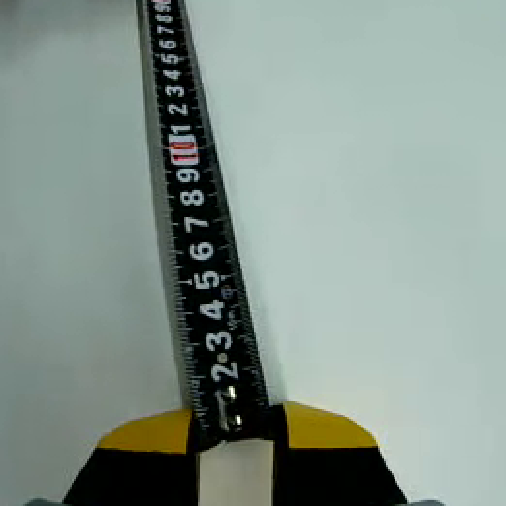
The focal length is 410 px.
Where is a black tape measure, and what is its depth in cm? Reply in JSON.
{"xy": [214, 320], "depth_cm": 11.6}
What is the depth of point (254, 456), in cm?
11.9
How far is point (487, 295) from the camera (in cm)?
13.9
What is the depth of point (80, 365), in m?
0.132
